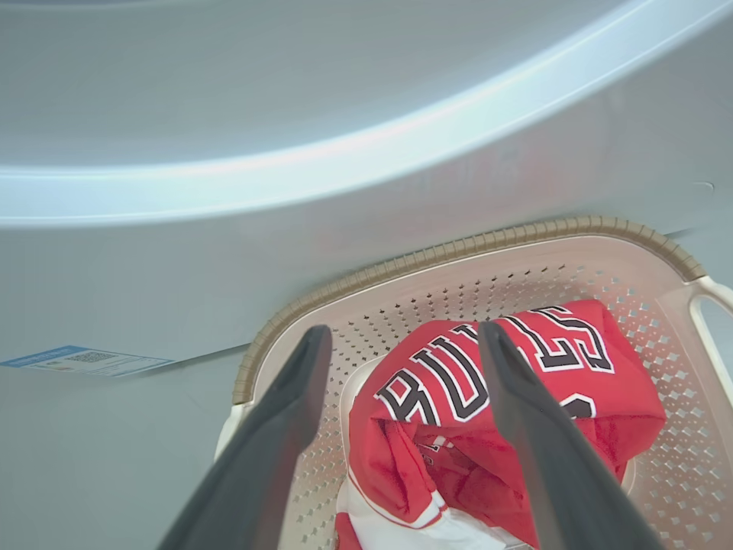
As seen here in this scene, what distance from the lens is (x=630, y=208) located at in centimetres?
24.6

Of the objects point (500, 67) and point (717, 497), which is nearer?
point (500, 67)

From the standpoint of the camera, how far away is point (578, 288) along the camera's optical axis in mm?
261

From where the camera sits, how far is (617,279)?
0.759ft

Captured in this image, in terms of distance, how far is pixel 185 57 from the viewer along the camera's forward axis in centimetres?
11.1

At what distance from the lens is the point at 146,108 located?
4.90 inches

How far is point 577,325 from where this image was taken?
0.218 metres

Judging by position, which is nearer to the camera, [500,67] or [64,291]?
[500,67]

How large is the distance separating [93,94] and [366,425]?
0.171 m

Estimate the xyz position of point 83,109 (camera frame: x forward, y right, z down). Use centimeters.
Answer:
(12.0, -8.9, -5.2)

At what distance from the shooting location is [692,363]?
0.666 ft

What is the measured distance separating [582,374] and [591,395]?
0.47 inches

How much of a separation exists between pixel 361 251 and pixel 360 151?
74 millimetres

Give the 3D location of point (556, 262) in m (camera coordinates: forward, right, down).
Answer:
(0.243, 0.128, -0.008)

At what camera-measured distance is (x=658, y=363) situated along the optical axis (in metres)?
0.230

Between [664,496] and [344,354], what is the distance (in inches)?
9.60

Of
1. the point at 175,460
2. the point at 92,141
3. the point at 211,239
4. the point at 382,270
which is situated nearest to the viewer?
the point at 92,141

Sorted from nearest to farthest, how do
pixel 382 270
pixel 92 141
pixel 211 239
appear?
pixel 92 141
pixel 211 239
pixel 382 270

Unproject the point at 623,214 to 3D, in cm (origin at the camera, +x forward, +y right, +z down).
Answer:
(25.4, 18.6, -4.4)

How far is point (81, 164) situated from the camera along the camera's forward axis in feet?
0.456

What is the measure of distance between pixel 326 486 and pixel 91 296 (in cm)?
20.2

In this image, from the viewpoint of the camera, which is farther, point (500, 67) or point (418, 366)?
point (418, 366)

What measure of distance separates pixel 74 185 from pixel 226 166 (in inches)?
2.12
